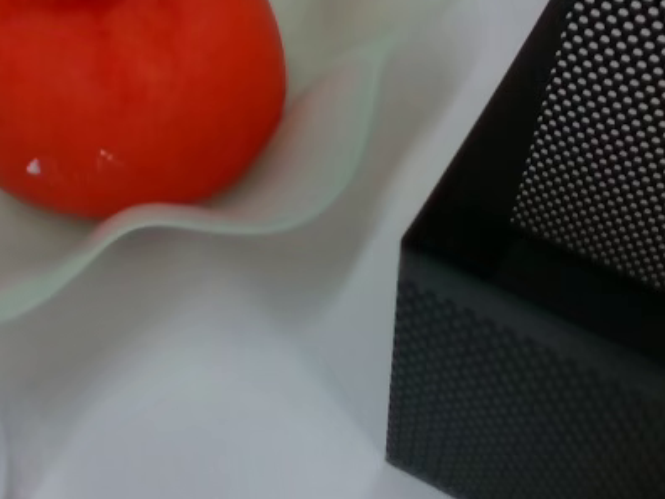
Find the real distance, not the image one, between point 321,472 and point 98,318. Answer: Just about 71 millimeters.
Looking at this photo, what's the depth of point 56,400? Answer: It's roughly 254 millimeters from the lens.
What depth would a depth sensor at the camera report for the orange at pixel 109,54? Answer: Looks like 238 millimeters.
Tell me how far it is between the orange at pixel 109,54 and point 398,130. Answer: About 88 millimeters, straight-line.
